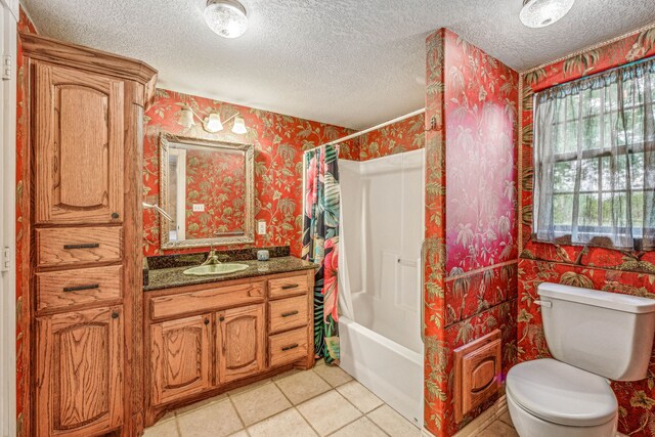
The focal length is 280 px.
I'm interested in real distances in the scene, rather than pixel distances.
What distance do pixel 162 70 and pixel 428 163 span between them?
186cm

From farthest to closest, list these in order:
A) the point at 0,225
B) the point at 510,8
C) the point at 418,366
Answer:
the point at 418,366, the point at 510,8, the point at 0,225

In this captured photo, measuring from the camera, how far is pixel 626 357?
1.42m

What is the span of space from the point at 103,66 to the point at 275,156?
1.48 m

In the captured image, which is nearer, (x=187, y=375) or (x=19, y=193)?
(x=19, y=193)

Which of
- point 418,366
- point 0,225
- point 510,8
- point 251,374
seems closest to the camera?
point 0,225

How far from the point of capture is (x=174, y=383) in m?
1.80

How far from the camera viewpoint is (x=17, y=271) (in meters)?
1.27

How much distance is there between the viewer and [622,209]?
5.10ft

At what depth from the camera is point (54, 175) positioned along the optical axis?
4.57 feet

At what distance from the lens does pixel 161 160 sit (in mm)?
2254

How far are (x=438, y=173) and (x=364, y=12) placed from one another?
34.3 inches

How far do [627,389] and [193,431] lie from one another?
97.7 inches

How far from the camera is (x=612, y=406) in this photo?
1248mm

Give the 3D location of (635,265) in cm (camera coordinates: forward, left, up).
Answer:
(153, -166, -25)

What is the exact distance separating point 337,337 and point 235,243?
120 cm

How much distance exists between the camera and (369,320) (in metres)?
2.92

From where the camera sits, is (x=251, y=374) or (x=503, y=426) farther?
(x=251, y=374)

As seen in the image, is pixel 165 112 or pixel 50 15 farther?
pixel 165 112

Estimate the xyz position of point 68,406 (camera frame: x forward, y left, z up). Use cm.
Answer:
(144, 131, -95)

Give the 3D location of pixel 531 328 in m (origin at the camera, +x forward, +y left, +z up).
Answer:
(1.93, -1.39, -0.74)

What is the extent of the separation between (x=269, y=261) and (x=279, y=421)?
1.20 meters

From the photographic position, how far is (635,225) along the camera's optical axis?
152cm
